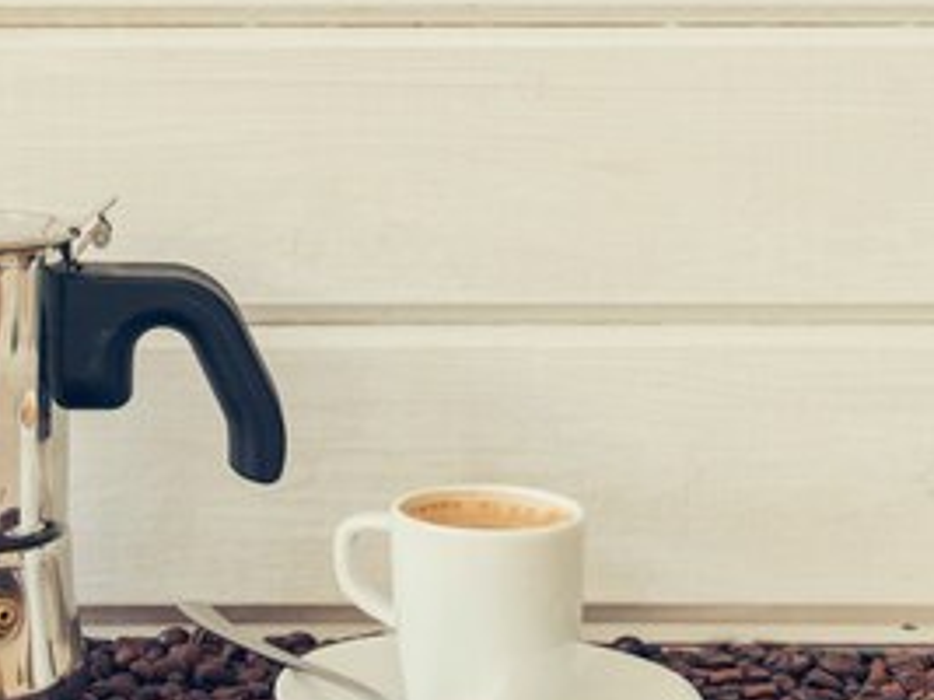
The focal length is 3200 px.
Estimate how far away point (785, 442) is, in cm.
104.5
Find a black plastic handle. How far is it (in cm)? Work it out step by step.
Location: (187, 309)
Endpoints: (50, 281), (285, 421)
Apparent span = sqrt((285 - 50)^2 + (421 - 281)^2) = 274 px
Actual span: about 8.1 cm
Depth = focal length * actual span / apparent span = 3200 * 8.1 / 274 = 94.6 cm
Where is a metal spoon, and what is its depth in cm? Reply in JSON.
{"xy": [351, 684], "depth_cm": 94.5}
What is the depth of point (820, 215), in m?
1.037
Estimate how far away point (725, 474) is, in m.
1.046
